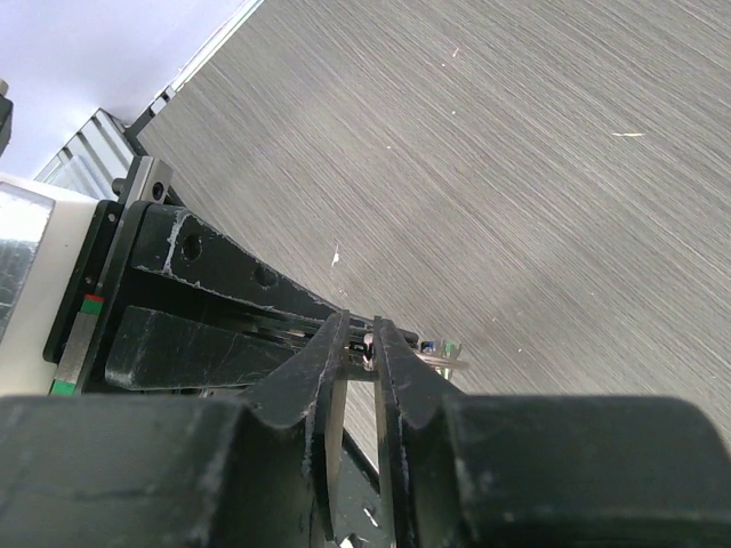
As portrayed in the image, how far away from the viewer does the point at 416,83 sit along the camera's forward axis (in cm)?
46.1

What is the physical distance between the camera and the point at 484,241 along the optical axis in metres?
0.415

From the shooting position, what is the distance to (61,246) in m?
0.123

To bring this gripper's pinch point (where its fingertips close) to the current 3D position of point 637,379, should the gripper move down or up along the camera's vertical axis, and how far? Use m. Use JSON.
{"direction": "down", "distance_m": 0.068}

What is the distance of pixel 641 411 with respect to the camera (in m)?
0.034

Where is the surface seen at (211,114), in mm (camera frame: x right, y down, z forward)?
(-188, -192, 537)

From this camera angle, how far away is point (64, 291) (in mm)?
126

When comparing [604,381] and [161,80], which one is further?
[161,80]

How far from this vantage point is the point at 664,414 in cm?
3.4

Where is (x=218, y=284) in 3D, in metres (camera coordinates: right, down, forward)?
(-0.048, 0.004, 0.144)

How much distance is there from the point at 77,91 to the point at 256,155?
267mm

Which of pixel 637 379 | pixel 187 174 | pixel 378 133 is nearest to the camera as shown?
pixel 637 379

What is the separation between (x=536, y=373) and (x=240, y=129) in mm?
412

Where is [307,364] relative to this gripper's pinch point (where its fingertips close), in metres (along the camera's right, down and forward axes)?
(-0.010, 0.002, -0.051)

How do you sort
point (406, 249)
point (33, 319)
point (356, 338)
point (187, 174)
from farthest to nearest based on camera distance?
point (187, 174)
point (406, 249)
point (356, 338)
point (33, 319)

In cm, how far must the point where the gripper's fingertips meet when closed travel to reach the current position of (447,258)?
28.6

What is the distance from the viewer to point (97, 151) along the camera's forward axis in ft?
1.922

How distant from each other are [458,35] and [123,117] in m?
0.466

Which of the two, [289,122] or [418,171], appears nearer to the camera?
[418,171]

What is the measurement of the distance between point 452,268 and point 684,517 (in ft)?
1.296

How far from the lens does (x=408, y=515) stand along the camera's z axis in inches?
2.66

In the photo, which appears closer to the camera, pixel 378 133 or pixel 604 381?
pixel 604 381

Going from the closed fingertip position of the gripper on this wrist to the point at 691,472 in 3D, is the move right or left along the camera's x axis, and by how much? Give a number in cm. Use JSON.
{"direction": "right", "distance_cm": 2.6}

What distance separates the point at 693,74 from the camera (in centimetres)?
38.2

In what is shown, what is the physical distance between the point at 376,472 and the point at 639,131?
0.385 metres

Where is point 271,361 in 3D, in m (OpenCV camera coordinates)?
(-0.034, 0.031, 0.160)

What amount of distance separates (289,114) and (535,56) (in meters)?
0.262
